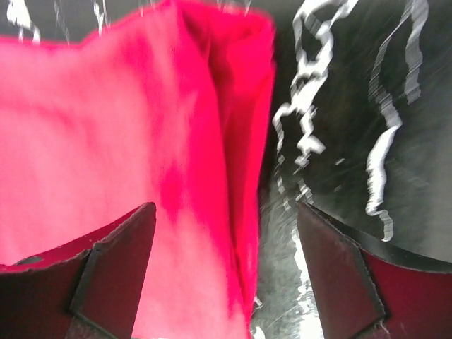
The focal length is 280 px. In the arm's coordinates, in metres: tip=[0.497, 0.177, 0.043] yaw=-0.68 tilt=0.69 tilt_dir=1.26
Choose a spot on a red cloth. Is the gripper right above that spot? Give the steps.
Red cloth: at (148, 111)
Where the gripper would land: (225, 208)
Offset right in the image: about -0.037 m
Offset up in the image: about 0.051 m
Image right, in the arm's axes = (cos(yaw), sin(yaw)) = (cos(-0.68), sin(-0.68)) = (0.778, -0.629)
Image up, in the arm's axes = (-sin(yaw), cos(yaw)) = (0.629, 0.778)
Move = offset right * image right + offset up * image up = -0.037 * (0.778, -0.629) + 0.051 * (0.629, 0.778) = (0.003, 0.063) m
Goal = tip + move = (0.497, 0.177) + (0.003, 0.063) = (0.500, 0.240) m
Distance to move = sqrt(0.003^2 + 0.063^2) = 0.063 m
Lined up (within 0.02 m)? 0.063 >= 0.02, so no
